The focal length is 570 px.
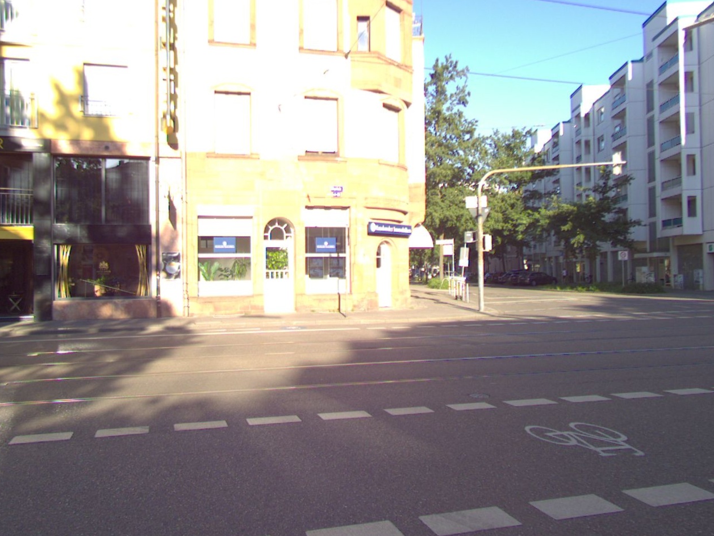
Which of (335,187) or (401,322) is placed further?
(335,187)

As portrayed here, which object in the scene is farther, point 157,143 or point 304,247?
point 304,247

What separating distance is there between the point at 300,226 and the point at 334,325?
13.2ft

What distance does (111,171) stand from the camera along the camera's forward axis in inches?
666

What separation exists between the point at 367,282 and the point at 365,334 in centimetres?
616

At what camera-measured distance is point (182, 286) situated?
1730cm

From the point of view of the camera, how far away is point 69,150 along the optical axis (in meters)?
16.1

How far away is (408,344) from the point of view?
37.8 feet

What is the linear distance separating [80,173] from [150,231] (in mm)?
2729

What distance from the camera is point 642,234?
4921cm

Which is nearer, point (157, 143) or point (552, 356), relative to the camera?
point (552, 356)

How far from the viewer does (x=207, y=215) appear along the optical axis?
694 inches

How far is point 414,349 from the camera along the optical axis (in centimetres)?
1061

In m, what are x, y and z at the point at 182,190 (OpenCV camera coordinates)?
(-5.47, -2.34, 17.22)

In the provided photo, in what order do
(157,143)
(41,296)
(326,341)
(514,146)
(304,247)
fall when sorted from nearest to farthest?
(326,341) < (41,296) < (157,143) < (304,247) < (514,146)

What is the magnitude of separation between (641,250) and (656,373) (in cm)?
4068

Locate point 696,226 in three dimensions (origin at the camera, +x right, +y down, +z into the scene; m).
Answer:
(22.57, -2.74, 40.84)

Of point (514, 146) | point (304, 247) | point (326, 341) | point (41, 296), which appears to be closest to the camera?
point (326, 341)

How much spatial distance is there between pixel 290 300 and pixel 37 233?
26.5 feet

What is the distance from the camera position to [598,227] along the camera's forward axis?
143 feet

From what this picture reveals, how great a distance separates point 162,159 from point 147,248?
2.75 meters

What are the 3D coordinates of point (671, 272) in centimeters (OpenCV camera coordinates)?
(2317, 30, 4499)

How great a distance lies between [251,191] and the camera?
18.1m
